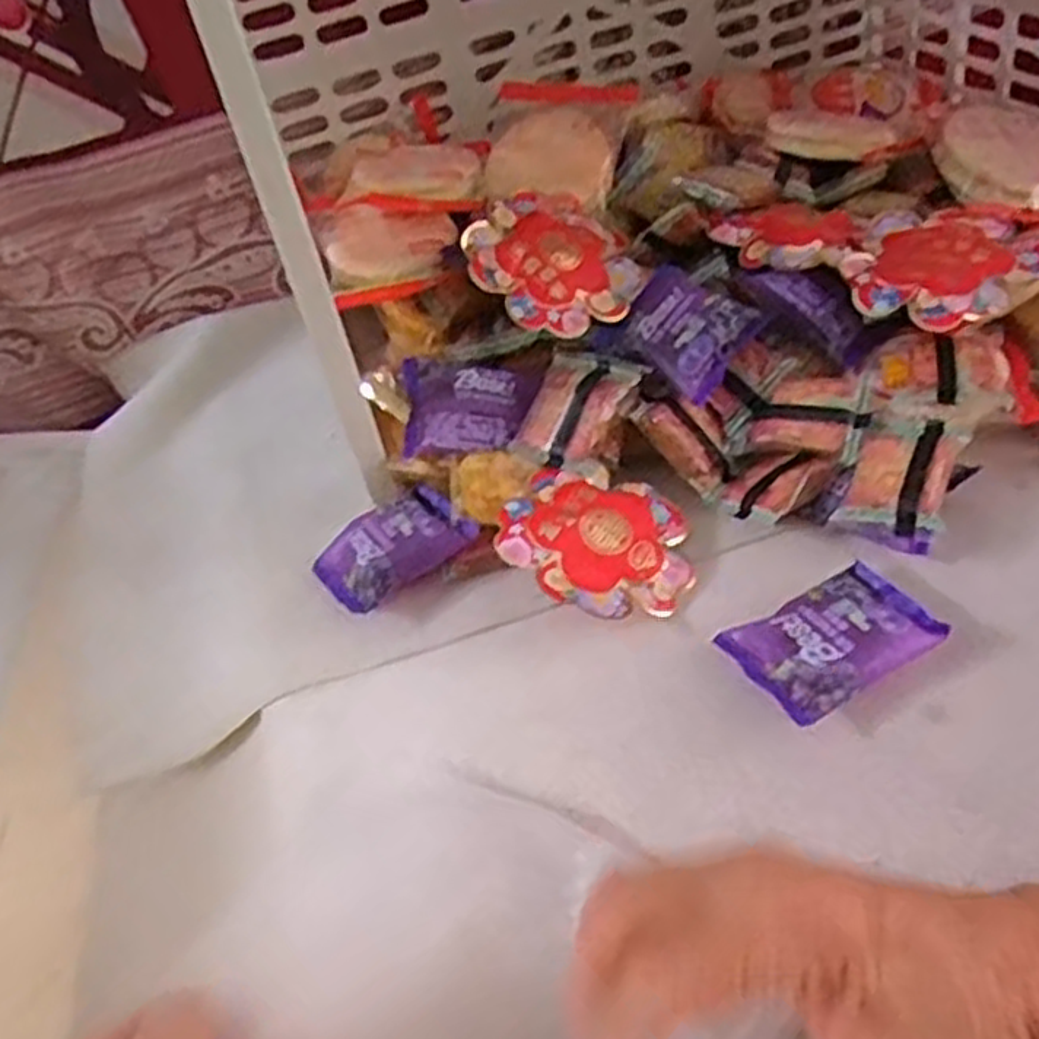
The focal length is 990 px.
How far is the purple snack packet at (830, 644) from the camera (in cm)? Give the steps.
Edge pixels: (713, 643), (949, 627)
Physical size ≈ 10.5 cm
Apparent size = √((949 − 713)² + (643 − 627)²) = 237 px
Distance = focal length × physical size / apparent size = 990 × 10.5 / 237 = 43.9 cm
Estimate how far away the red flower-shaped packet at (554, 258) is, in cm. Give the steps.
Edge pixels: (497, 202), (617, 323)
Physical size ≈ 9.7 cm
Apparent size = √((617 − 497)² + (323 − 202)²) = 170 px
Distance = focal length × physical size / apparent size = 990 × 9.7 / 170 = 56.5 cm
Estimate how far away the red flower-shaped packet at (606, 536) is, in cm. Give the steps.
Edge pixels: (493, 540), (686, 538)
Physical size ≈ 9.6 cm
Apparent size = √((686 − 493)² + (540 − 538)²) = 193 px
Distance = focal length × physical size / apparent size = 990 × 9.6 / 193 = 49.2 cm
